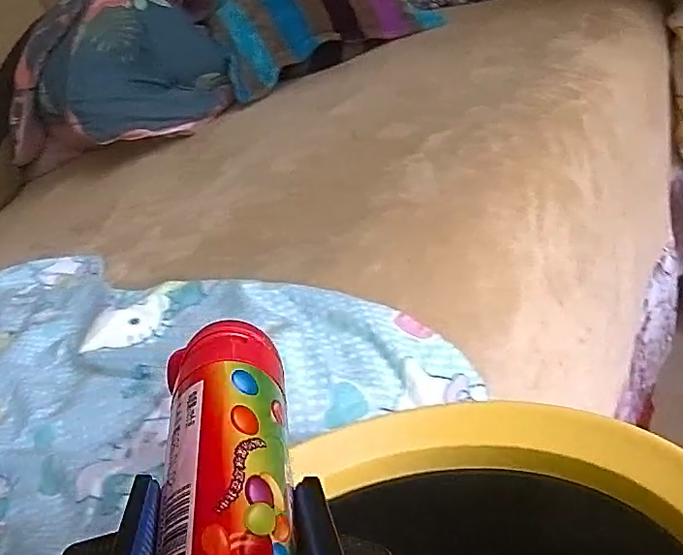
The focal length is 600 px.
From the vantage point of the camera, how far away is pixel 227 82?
3.597 ft

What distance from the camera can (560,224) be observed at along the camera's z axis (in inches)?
18.41

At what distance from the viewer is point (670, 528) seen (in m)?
0.169

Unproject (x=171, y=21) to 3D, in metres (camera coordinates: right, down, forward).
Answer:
(-0.301, -0.498, 1.034)

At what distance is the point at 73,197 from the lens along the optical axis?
1093 mm

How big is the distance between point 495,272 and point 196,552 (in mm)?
354

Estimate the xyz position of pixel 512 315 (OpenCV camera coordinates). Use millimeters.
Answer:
(121, 24, 404)

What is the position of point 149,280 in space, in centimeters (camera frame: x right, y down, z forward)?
(-19.0, 0.1, 57.1)

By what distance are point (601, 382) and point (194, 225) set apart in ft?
1.487

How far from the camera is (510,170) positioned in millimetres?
480

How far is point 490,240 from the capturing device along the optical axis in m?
0.427

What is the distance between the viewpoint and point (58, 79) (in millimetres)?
1176

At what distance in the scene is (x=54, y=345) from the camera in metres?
0.449

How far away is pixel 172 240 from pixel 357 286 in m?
0.310

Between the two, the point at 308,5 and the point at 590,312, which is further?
the point at 308,5

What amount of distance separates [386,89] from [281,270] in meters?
0.420

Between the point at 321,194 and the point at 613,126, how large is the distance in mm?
319

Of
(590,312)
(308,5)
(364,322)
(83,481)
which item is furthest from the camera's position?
(308,5)

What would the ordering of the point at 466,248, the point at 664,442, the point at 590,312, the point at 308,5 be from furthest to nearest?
the point at 308,5 → the point at 590,312 → the point at 466,248 → the point at 664,442

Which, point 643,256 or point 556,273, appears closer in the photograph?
point 556,273

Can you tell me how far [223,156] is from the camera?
83.4 cm

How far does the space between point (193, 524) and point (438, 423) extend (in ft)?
0.510
